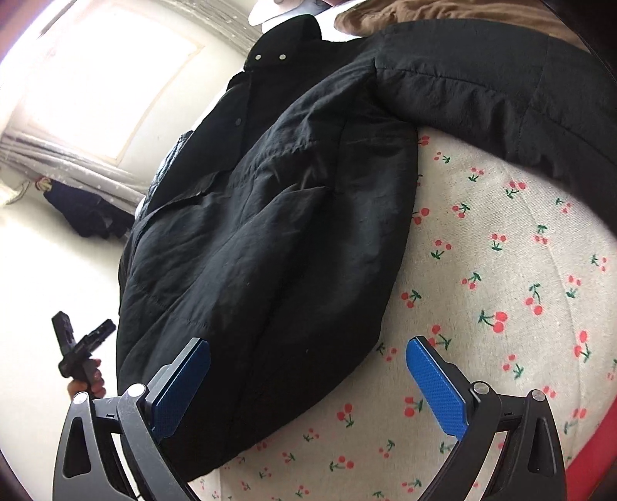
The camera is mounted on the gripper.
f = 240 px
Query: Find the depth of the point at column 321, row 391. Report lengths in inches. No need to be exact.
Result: about 5 inches
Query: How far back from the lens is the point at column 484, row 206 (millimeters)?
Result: about 118 millimeters
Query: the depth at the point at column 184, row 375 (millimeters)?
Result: about 81 millimeters
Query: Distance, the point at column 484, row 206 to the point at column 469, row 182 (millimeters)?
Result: about 22 millimeters
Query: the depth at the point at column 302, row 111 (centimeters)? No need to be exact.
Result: about 22 centimeters
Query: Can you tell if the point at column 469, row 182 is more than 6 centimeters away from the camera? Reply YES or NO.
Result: YES
